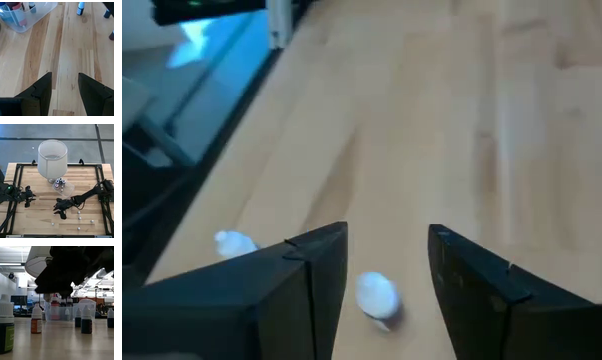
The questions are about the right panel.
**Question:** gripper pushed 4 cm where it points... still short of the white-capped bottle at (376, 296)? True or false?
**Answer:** False

